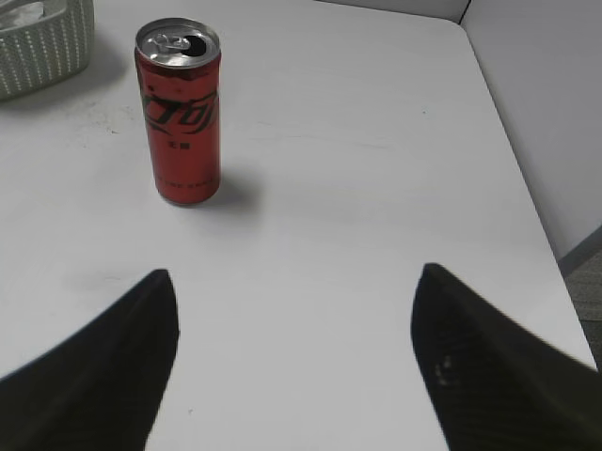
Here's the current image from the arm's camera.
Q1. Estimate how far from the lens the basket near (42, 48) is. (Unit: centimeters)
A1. 43.7 cm

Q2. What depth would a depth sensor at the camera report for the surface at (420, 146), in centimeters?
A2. 47.2 cm

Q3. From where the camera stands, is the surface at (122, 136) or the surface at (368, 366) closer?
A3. the surface at (368, 366)

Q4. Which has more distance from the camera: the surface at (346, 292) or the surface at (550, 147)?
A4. the surface at (550, 147)

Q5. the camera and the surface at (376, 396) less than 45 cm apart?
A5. yep

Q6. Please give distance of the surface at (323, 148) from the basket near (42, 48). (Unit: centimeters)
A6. 28.0 cm

